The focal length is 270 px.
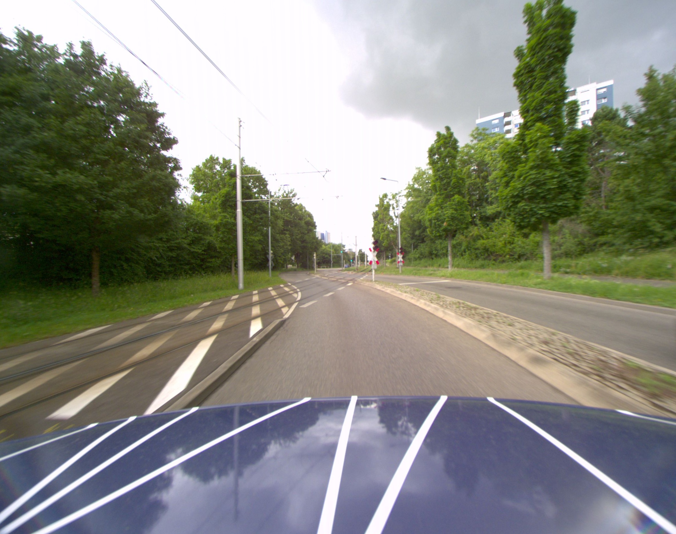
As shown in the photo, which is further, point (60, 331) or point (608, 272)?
point (608, 272)

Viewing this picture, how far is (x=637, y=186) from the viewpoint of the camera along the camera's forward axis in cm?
1212

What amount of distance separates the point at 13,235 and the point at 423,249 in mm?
36817

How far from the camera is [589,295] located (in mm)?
8221

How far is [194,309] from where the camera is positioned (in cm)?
1082

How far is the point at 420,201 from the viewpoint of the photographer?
36.6 metres

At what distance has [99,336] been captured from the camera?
7059 millimetres

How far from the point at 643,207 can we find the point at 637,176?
1593mm

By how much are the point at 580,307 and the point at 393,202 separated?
2730 centimetres

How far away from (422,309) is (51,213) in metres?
12.6

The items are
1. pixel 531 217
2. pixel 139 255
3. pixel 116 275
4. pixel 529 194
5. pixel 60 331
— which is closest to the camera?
pixel 60 331

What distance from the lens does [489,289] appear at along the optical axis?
12965mm

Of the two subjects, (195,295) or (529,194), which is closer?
(529,194)

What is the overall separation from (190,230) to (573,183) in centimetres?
3050

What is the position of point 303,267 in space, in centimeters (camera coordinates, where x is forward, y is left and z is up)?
(6350, 804, -9)

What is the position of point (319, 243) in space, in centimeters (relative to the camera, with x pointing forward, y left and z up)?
(7335, 478, 636)

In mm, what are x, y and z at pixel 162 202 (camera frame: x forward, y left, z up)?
(12002, 7532, 2803)

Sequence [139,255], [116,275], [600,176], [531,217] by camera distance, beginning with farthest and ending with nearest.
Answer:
[600,176] > [139,255] > [116,275] > [531,217]

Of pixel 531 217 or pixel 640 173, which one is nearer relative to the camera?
pixel 531 217

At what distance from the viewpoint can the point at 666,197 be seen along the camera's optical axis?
1253 centimetres

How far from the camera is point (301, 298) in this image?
13091 mm

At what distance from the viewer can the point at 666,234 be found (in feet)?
37.4

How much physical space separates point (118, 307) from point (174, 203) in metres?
5.23
